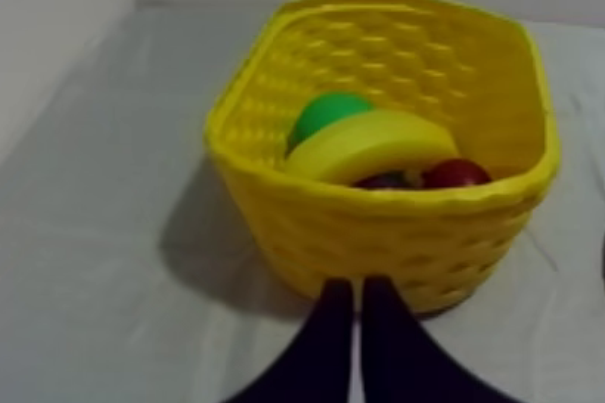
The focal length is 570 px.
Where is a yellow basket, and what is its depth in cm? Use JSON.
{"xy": [438, 59], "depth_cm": 43.1}
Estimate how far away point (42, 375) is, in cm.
27.4
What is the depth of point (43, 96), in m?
0.499
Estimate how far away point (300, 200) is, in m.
0.251
